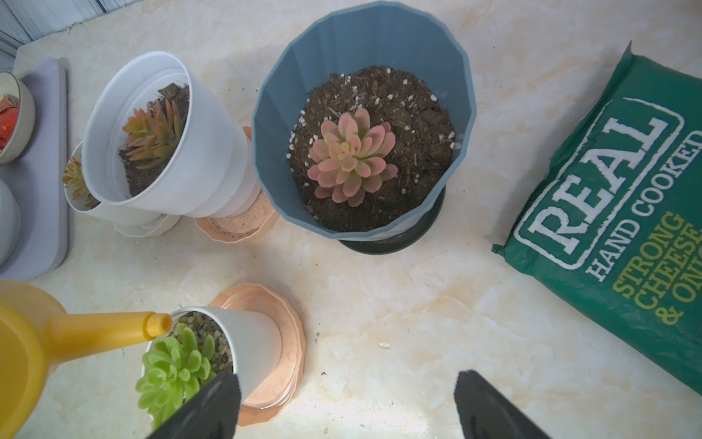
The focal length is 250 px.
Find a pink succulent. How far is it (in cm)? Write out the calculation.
Pixel: (352, 169)
Edge pixels: (308, 176), (395, 141)
Span in pixels = sqrt((395 - 308)^2 + (176 - 141)^2) = 94 px
Real span: about 6.3 cm
Depth = focal length * real span / span in pixels = 250 * 6.3 / 94 = 16.8 cm
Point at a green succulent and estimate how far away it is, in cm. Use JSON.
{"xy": [176, 366], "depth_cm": 17.3}
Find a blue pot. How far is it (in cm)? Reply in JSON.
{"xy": [398, 37], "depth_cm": 15.6}
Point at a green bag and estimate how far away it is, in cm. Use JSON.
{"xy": [605, 236], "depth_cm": 18.2}
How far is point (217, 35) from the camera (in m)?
0.36
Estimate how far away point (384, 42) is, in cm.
16.4
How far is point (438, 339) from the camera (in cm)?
22.8
